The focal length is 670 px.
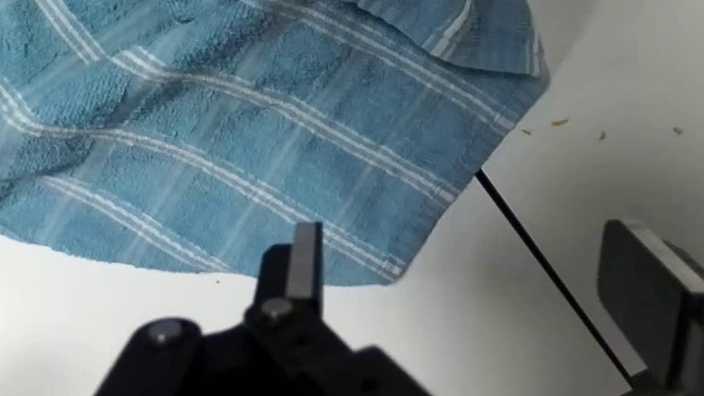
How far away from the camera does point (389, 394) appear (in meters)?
0.09

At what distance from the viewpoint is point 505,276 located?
0.45m

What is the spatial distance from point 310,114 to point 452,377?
0.22 meters

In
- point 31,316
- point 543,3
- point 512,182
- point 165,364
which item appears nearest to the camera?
point 165,364

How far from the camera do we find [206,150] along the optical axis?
1.314 feet

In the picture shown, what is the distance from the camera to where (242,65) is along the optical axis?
368 millimetres

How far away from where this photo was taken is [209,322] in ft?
1.51

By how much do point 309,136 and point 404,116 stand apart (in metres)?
0.06

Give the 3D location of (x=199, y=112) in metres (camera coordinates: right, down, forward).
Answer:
(-0.089, -0.050, 0.384)

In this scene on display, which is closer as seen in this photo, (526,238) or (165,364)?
(165,364)

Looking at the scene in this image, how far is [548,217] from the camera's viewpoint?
0.43 m

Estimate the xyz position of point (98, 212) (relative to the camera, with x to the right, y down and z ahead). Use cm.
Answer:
(-15.9, 0.9, 41.4)

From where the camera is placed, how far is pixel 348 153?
15.93 inches

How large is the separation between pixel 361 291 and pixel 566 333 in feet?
0.48

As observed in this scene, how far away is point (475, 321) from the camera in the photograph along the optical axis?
0.46 meters

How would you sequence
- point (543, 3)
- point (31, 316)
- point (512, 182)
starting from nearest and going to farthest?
point (543, 3), point (512, 182), point (31, 316)

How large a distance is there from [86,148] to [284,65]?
0.13m

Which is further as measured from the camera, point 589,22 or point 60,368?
point 60,368

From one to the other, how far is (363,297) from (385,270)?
0.106 ft

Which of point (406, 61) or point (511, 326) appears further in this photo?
point (511, 326)

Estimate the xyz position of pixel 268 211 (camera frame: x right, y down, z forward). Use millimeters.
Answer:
(-53, 8, 420)

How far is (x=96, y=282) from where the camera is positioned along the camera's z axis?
1.460 feet
